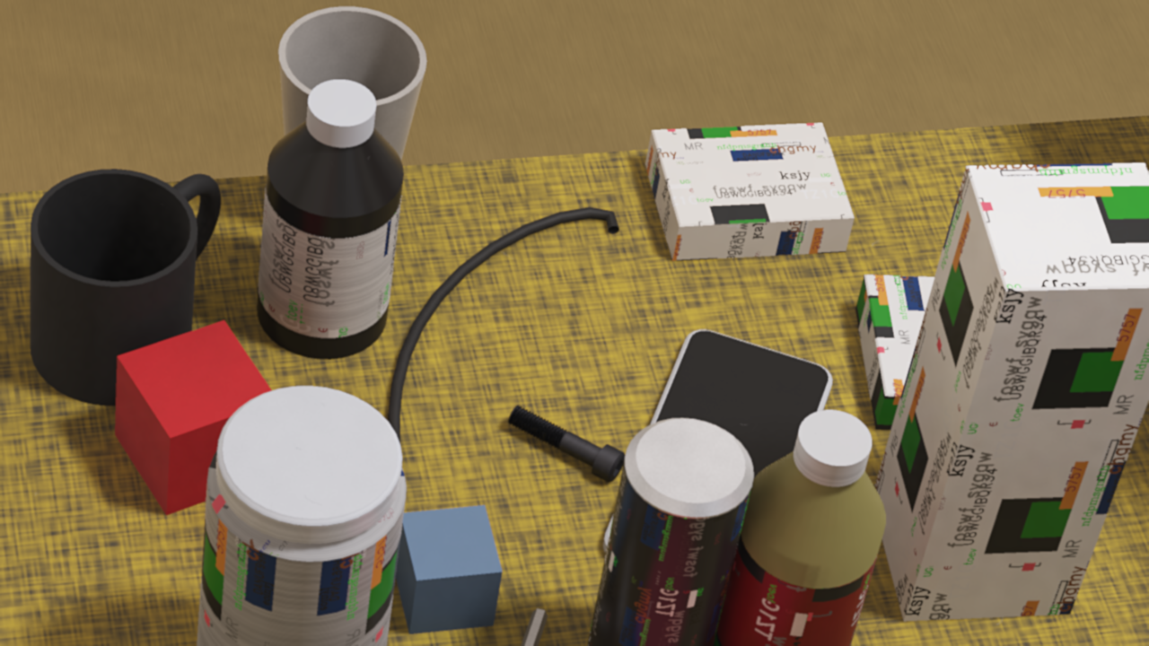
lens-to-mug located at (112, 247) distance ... 5.1 feet
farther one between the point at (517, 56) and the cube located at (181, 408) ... the point at (517, 56)
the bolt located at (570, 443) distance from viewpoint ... 5.0 feet
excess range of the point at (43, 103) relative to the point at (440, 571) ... 3.7 feet
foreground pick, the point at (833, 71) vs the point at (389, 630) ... the point at (389, 630)
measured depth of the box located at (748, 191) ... 5.4 feet
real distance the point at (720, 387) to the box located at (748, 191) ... 0.4 feet
